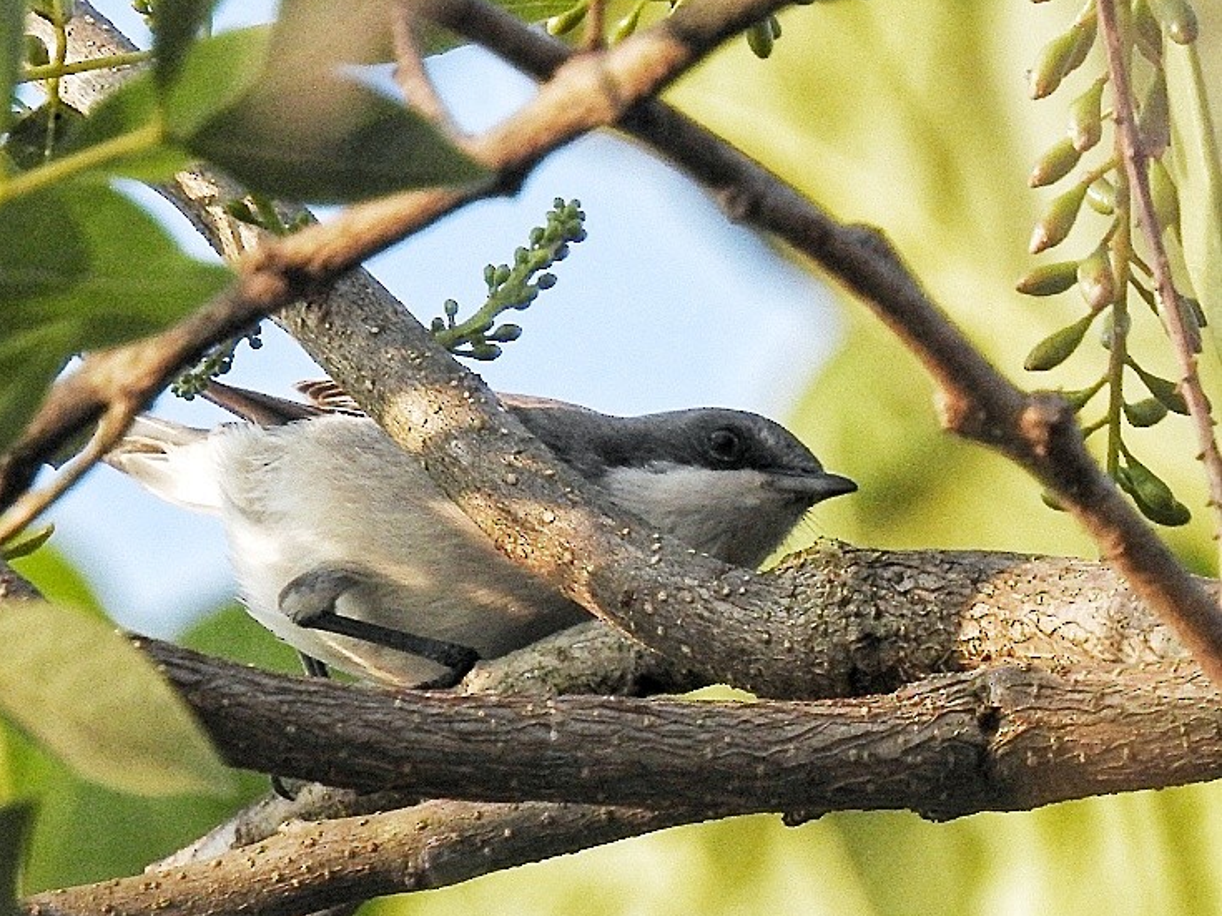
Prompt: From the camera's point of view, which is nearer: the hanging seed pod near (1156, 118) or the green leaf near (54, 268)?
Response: The green leaf

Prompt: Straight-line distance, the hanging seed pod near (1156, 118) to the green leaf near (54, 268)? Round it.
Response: Approximately 22cm

